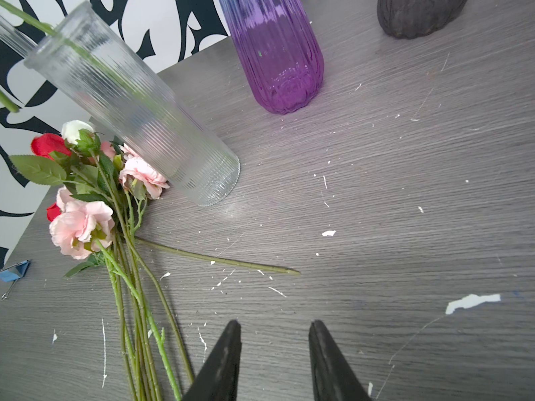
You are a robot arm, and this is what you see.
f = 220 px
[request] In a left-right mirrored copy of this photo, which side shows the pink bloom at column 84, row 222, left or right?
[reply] right
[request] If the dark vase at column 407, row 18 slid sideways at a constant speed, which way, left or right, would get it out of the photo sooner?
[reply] right
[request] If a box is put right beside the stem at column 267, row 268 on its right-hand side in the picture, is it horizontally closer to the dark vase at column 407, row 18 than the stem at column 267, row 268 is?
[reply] yes
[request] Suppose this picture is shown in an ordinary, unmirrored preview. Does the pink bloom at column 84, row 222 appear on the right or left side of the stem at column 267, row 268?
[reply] left
